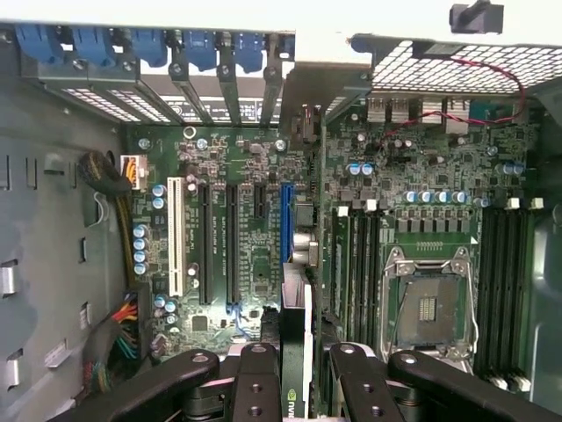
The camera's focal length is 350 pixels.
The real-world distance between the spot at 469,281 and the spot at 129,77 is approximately 11 in.
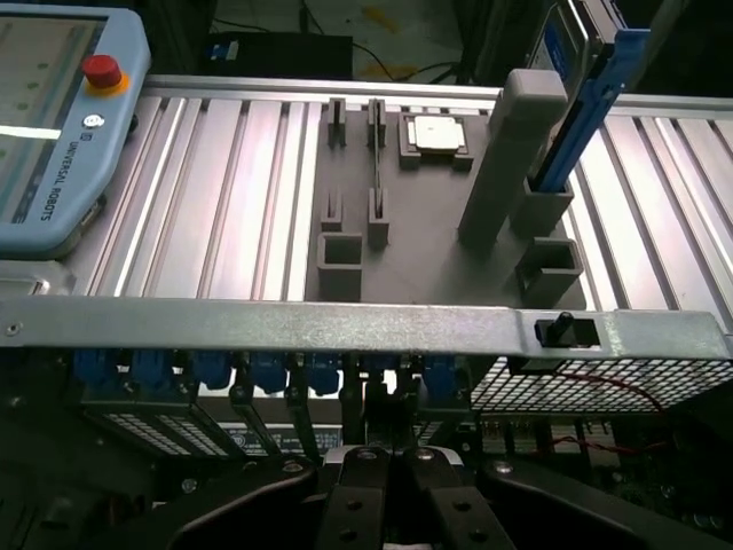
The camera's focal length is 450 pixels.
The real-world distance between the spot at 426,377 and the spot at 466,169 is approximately 11 in.
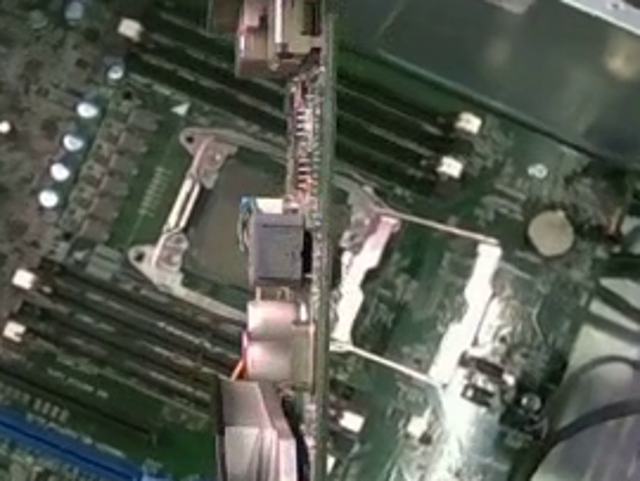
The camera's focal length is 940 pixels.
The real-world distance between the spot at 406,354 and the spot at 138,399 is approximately 5 in.
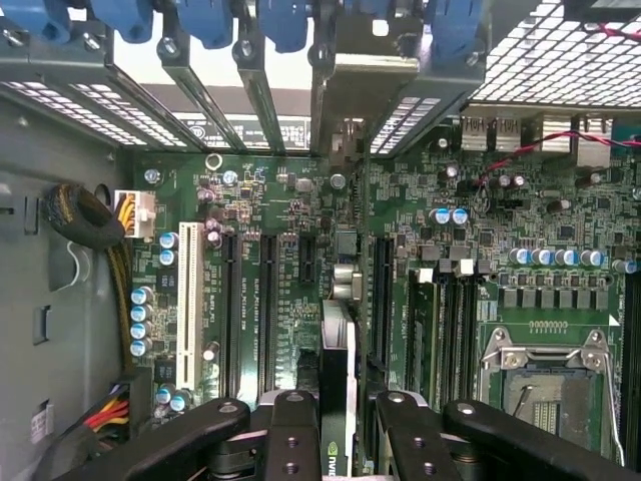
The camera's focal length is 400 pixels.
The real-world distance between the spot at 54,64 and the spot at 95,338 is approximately 5 in.
